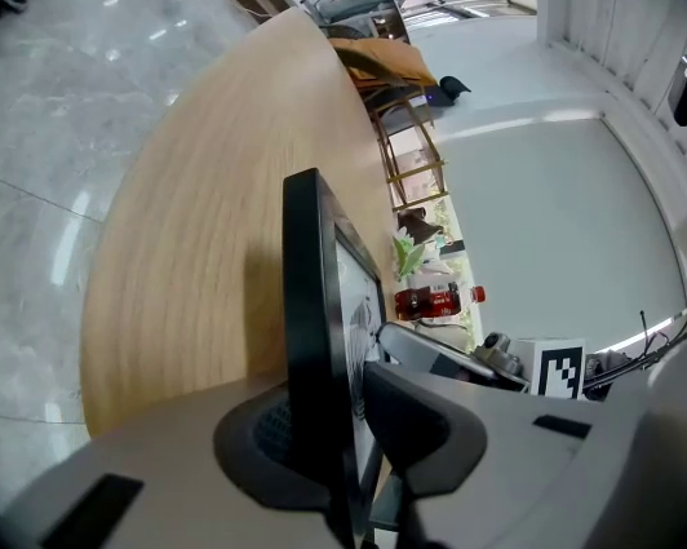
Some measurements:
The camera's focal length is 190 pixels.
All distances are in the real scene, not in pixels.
Estimate the distance that separates pixel (408, 191) and pixel (501, 144).

90.9 cm

Any idea how far pixel (348, 149) is from pixel (257, 226)?

25.3 cm

Guess how far pixel (348, 149) is from the lens.

27.7 cm

